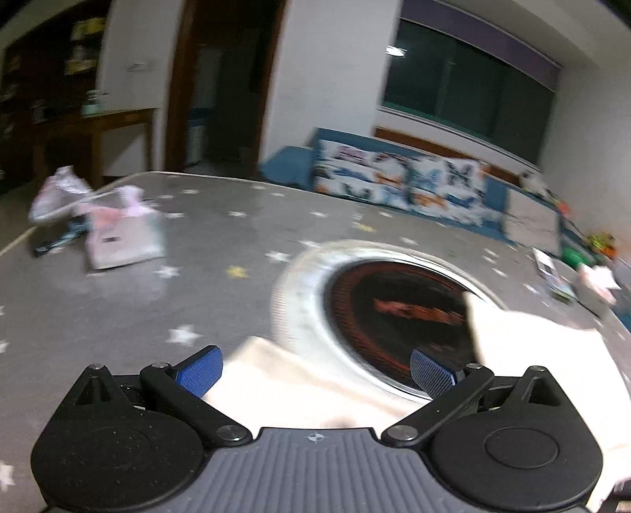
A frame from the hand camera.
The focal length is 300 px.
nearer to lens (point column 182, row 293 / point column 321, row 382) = point column 321, row 382
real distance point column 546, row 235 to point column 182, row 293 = 2589 millimetres
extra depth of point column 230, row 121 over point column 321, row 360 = 2960 millimetres
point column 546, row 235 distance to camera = 1852 millimetres
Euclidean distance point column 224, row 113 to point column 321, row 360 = 3818 millimetres
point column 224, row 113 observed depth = 3161 millimetres
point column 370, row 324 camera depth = 287 millimetres
